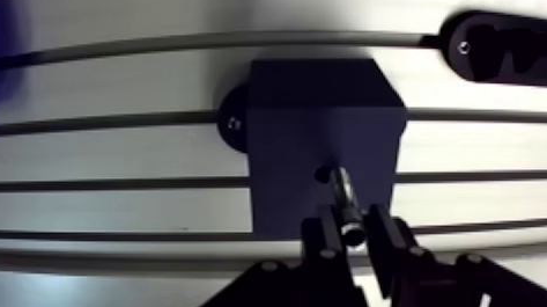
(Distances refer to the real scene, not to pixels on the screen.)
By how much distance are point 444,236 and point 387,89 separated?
0.567 feet

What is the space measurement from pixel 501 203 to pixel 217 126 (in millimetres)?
227

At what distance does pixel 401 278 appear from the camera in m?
0.128

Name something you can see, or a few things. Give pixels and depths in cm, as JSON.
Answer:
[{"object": "dark blue block", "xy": [301, 119], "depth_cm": 20.5}]

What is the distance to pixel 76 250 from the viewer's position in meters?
0.339

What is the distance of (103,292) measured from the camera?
0.347 m

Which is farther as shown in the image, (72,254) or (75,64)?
(72,254)

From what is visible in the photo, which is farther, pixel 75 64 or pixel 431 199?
pixel 431 199

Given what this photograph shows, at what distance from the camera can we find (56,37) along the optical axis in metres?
0.249

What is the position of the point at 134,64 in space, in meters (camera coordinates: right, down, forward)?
(-0.085, -0.056, 0.261)

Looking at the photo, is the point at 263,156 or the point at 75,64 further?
the point at 75,64

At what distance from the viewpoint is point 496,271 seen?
4.74 inches

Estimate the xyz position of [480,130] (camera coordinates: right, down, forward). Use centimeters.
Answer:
(14.4, -1.8, 28.6)

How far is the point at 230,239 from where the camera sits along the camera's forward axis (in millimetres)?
336

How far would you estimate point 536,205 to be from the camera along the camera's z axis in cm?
32.0

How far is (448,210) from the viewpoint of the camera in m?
0.321

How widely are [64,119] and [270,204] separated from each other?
0.538 ft

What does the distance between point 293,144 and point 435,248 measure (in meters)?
0.198
